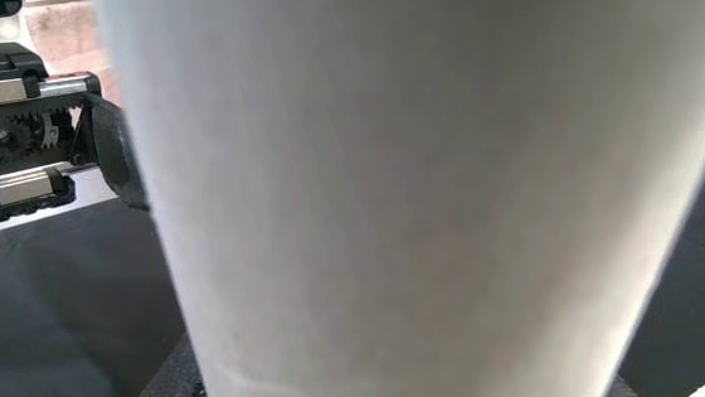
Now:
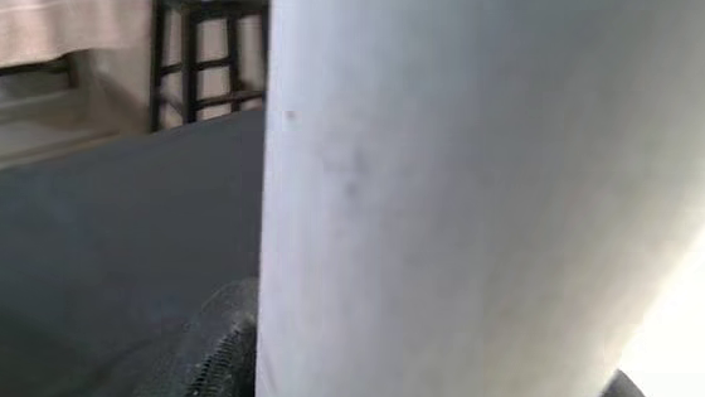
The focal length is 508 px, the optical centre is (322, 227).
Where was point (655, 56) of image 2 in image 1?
out of view
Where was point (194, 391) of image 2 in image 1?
on the gripper
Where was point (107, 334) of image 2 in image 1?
hidden
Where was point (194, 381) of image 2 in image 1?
on the gripper
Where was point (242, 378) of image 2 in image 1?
on the gripper
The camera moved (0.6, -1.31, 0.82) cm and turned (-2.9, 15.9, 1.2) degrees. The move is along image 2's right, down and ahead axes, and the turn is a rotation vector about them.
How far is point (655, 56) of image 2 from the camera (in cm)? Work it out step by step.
Match in image 1: out of view, so can't triangulate
Estimated depth ~ 3.9 cm
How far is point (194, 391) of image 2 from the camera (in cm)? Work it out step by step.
Match in image 1: it moves with the camera, so can't triangulate
Estimated depth ~ 6.2 cm
